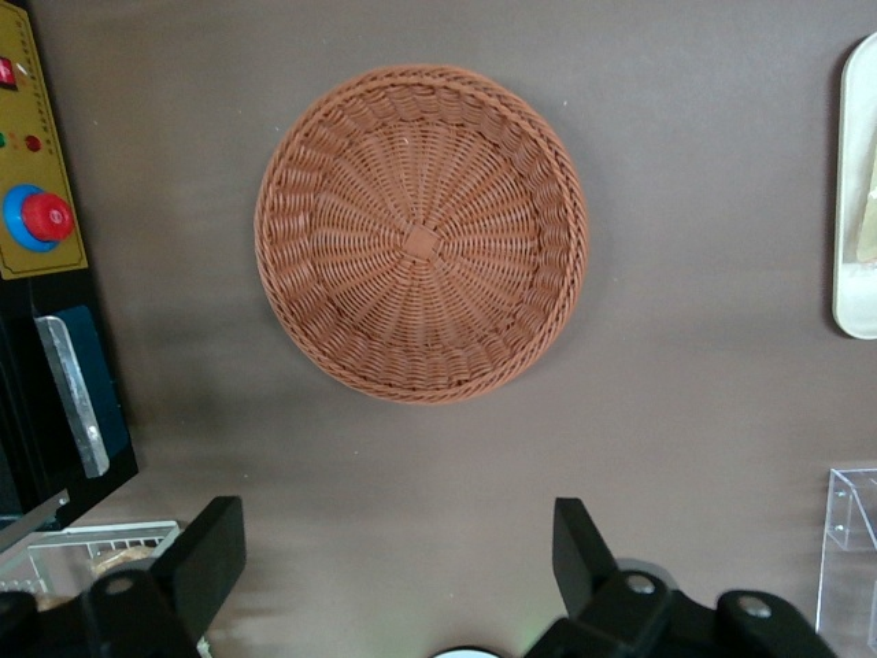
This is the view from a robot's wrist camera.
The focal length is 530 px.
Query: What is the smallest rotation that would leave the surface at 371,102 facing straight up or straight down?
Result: around 56 deg
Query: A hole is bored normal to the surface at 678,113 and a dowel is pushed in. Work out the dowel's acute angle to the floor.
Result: around 90 deg
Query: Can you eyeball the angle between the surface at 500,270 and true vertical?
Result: around 86 deg
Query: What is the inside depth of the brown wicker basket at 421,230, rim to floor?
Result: around 4.5 centimetres
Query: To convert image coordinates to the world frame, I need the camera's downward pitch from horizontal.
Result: around 74 deg
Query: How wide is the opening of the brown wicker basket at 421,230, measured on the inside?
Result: around 27.4 centimetres
